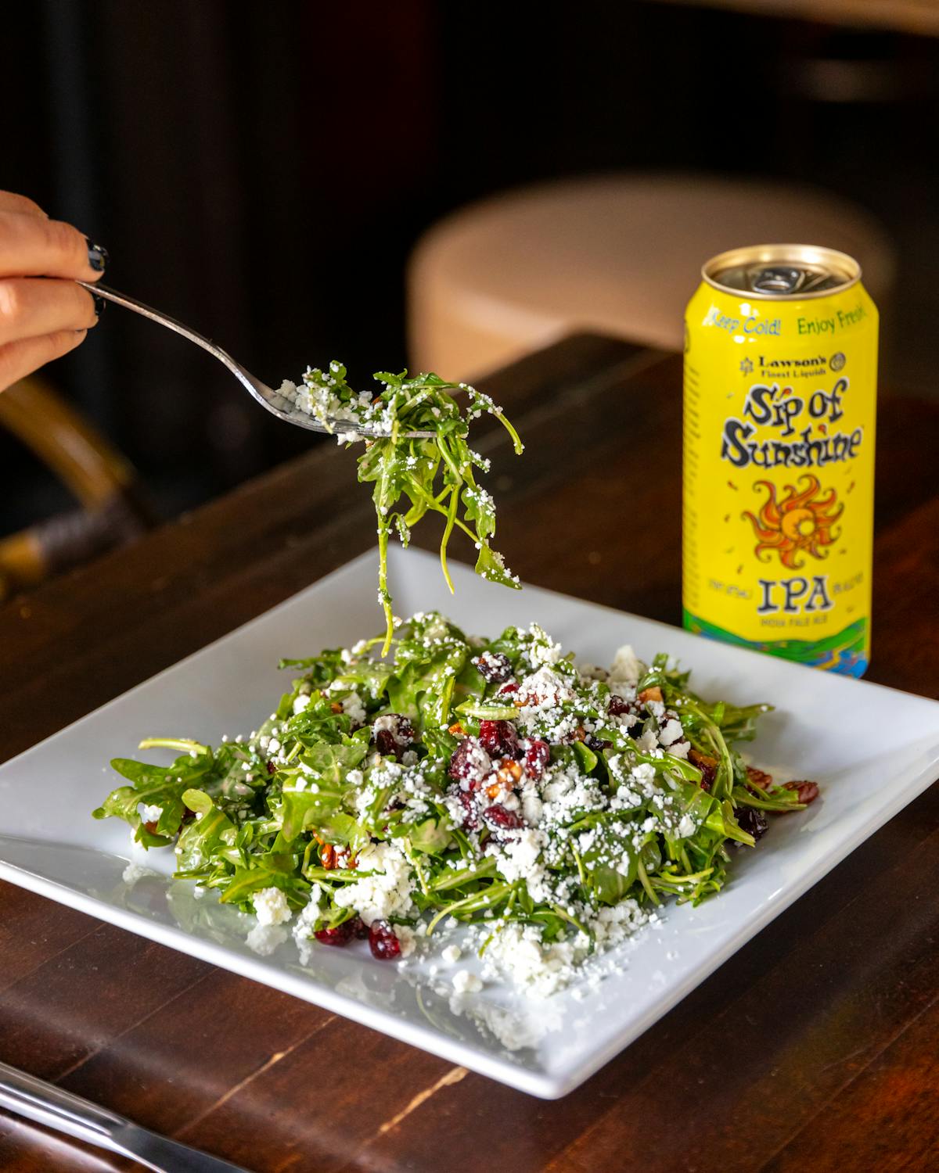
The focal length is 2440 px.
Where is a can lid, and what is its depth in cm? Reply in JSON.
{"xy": [782, 271], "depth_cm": 84.2}
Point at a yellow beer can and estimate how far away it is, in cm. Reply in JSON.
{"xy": [781, 455], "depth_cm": 83.1}
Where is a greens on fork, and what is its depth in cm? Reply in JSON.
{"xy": [415, 460], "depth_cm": 78.5}
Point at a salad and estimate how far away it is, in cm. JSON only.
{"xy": [464, 800], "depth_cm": 73.1}
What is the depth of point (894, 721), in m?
0.806
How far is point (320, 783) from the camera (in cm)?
73.5
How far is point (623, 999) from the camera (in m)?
0.683
